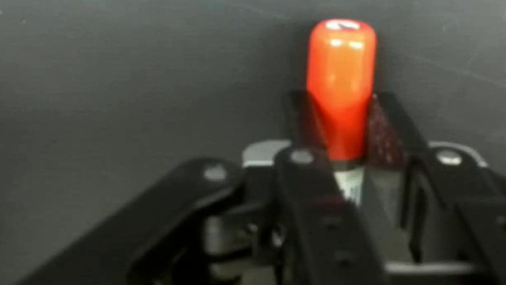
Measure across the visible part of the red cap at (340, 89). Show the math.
True size ≈ 1.8 cm
Endpoints: (306, 87), (372, 92)
Size in the image = √((372 − 306)² + (92 − 87)²) = 66 px
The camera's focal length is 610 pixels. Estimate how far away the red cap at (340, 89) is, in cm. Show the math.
Distance from the camera = focal length × true size ÷ size in the image = 610 × 1.8 ÷ 66 = 16.6 cm
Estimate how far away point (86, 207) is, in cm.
19.6
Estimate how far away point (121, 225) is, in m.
0.103
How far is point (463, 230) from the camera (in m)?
0.097
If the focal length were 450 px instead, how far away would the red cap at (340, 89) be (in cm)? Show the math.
Distance from the camera = focal length × true size ÷ size in the image = 450 × 1.8 ÷ 66 = 12.3 cm
